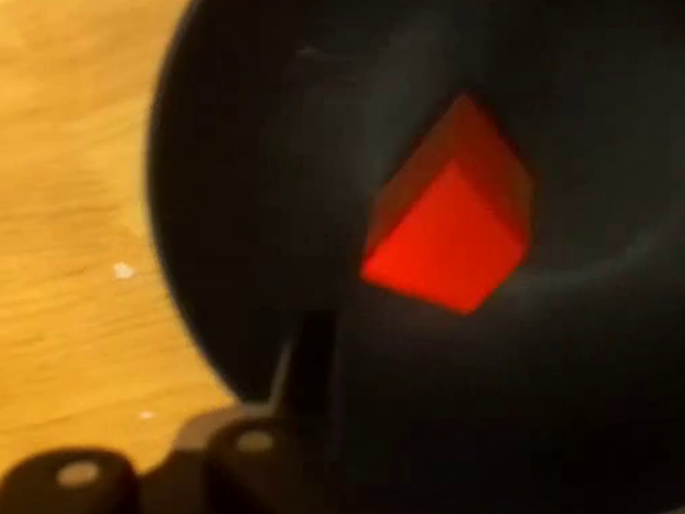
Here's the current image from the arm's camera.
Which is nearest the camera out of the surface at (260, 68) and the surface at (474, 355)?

surface at (260, 68)

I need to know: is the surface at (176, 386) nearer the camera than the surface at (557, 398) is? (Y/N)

N

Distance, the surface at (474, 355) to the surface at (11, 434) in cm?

18.0

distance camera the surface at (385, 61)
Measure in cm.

26.3

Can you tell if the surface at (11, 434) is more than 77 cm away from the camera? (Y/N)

N

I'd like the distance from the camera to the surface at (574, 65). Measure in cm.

25.3

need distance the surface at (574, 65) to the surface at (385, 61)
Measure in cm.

4.9

